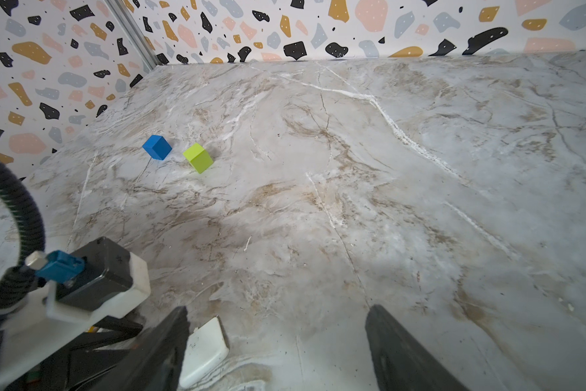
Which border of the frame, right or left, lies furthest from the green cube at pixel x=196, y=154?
Right

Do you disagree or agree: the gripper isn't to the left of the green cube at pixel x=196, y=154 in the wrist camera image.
Agree

